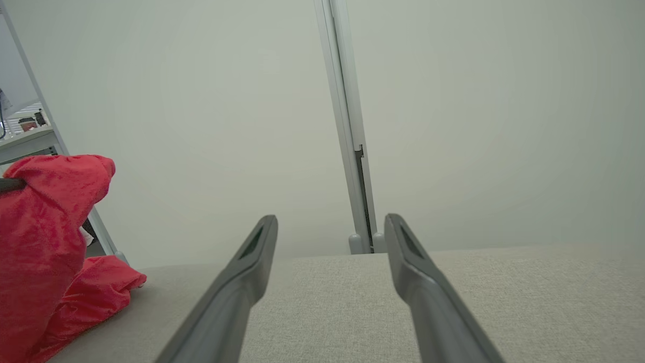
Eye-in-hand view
### Under 30cm from the camera, the spot at pixel [461, 238]? True or false?
false

### Between the spot at pixel [262, 254] and the spot at pixel [222, 194], what's the distance? Use centimetres.
80.1cm

### Estimate the distance that separates the spot at pixel [219, 68] and the spot at pixel [461, 238]. Use centimetres.
78.6cm

### depth of the spot at pixel [262, 254]
Use centimetres.
8.3cm

### distance from camera to the spot at pixel [222, 194]? Use centimetres.
82.8cm

### Estimate, in the real 3D scene, the distance from the spot at pixel [612, 168] to the spot at pixel [192, 159]. Use centimetres.
108.9cm

### Could you check which is nearer to the camera, the spot at pixel [612, 168] or the spot at pixel [192, 159]?
the spot at pixel [612, 168]

### Which is closer: the spot at pixel [441, 304], the spot at pixel [219, 68]?
the spot at pixel [441, 304]

